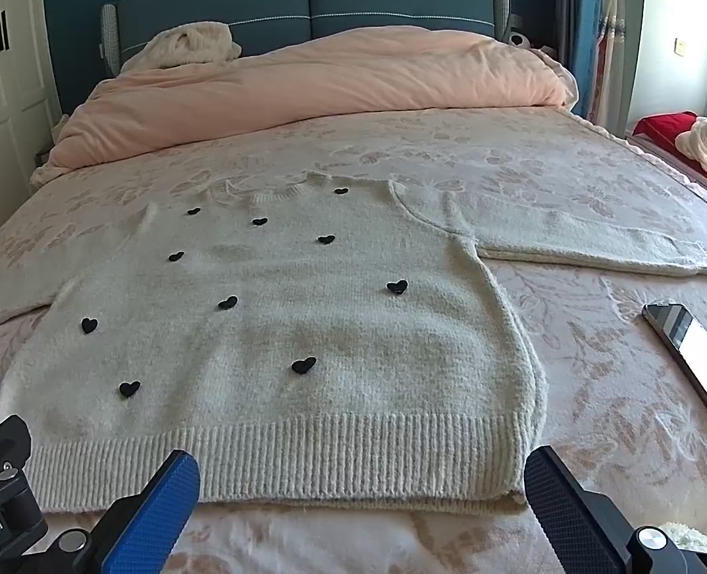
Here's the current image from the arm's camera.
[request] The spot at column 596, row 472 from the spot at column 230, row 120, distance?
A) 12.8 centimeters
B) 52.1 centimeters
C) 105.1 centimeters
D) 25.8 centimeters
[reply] C
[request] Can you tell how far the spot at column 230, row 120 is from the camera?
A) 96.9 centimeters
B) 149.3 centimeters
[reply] A
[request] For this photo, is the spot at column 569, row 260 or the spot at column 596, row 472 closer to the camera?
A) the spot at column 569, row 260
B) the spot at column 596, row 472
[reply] B
